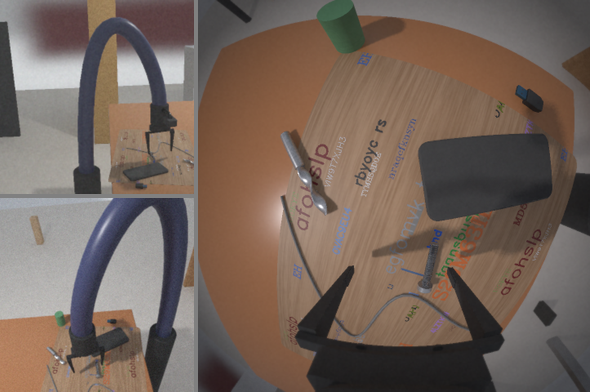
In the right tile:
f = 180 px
> Can you estimate how far the phone located at <484, 173> is from the cylinder located at <342, 25>? No need to be exact.
about 178 millimeters
> Work out how far the phone located at <484, 173> is from the camera's viewpoint. No need to be exact.
about 141 millimeters
> Out of the point at <560, 233> and the bolt located at <425, 283>, which is closer in?
the bolt located at <425, 283>
> Can you see whether the point at <347, 305> or the USB stick located at <529, 99> is farther from the camera?
the point at <347, 305>
